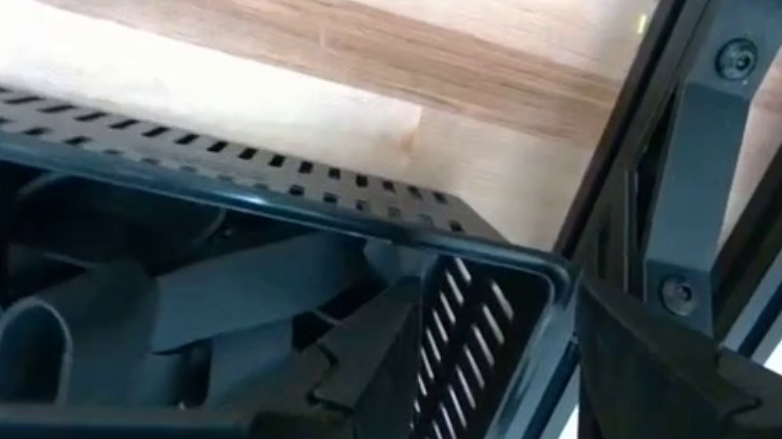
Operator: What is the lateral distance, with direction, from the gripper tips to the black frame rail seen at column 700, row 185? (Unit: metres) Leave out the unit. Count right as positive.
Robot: +0.048
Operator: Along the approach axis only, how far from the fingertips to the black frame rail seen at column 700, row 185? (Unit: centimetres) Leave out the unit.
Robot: 2.5
